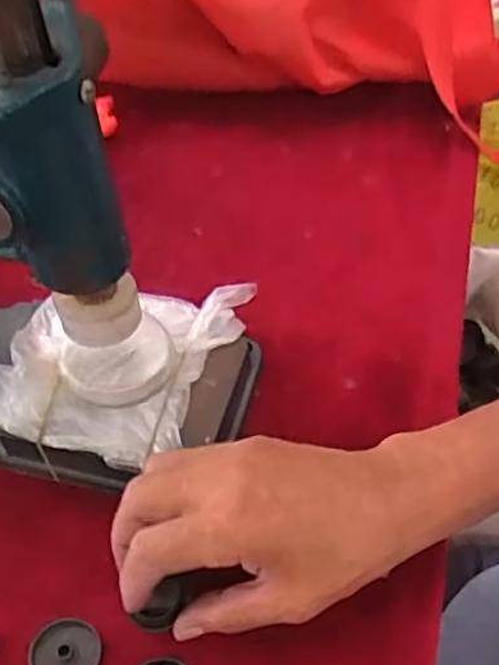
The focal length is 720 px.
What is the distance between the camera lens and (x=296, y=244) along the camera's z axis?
1.676 feet

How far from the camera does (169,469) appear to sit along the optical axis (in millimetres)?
331

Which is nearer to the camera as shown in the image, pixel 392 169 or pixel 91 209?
pixel 91 209

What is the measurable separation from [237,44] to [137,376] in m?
0.307

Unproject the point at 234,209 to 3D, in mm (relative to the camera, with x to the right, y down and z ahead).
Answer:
(-9, -84, 538)

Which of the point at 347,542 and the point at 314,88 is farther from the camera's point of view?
the point at 314,88

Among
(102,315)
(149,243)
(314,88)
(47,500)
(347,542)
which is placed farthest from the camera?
(314,88)

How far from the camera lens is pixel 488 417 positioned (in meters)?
0.350

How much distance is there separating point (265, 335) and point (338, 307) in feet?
0.176

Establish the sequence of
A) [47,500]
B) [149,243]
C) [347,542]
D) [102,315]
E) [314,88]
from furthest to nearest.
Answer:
[314,88] > [149,243] > [47,500] > [102,315] > [347,542]

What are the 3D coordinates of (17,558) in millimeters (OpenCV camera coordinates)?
(-122, 119, 372)

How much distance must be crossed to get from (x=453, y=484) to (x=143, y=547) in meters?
0.141

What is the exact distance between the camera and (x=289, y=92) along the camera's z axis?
588mm

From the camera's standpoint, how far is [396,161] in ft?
1.822

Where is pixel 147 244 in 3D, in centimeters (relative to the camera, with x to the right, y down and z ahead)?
(-6.9, -5.7, 51.8)

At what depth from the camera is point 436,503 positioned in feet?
1.030

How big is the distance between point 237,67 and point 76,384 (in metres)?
0.311

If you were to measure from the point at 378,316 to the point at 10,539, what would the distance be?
255 millimetres

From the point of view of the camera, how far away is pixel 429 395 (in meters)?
0.429

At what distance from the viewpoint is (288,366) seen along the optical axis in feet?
1.434

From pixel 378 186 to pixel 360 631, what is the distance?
0.327m

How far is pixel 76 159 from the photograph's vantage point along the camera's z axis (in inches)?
11.11

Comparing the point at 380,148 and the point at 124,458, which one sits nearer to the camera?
the point at 124,458
